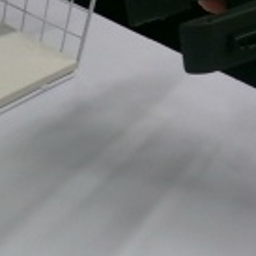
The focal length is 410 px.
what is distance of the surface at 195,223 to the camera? 28.7 cm.
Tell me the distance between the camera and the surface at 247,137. 41.8 cm.
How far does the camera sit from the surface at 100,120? 35.6 cm.
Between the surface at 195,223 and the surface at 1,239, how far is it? 13.6 cm.
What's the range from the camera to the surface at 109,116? 36.6 cm.
